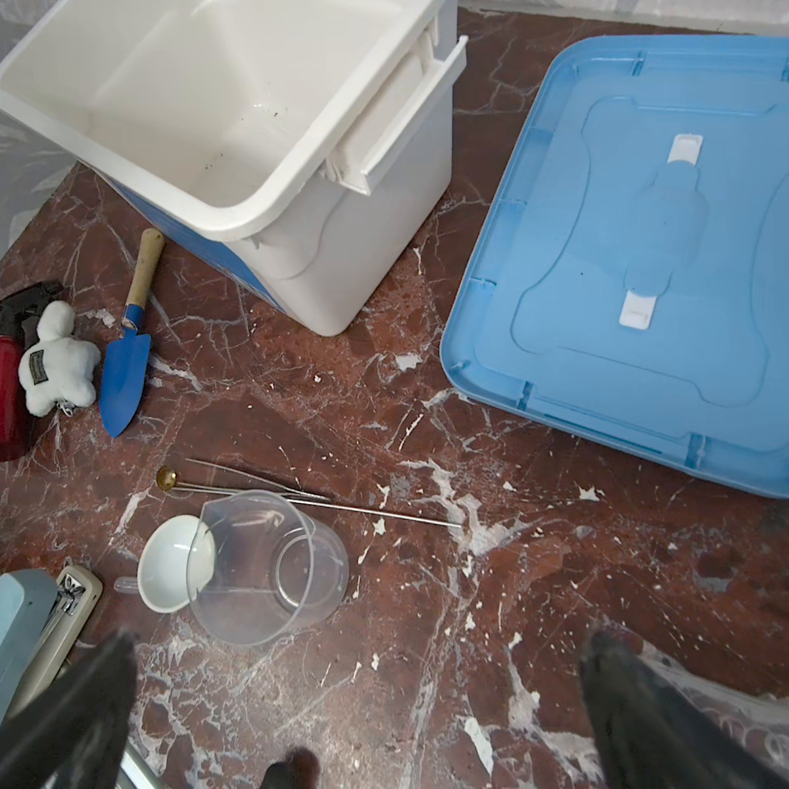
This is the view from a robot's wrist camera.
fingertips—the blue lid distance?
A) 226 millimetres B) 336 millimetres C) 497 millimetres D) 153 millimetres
B
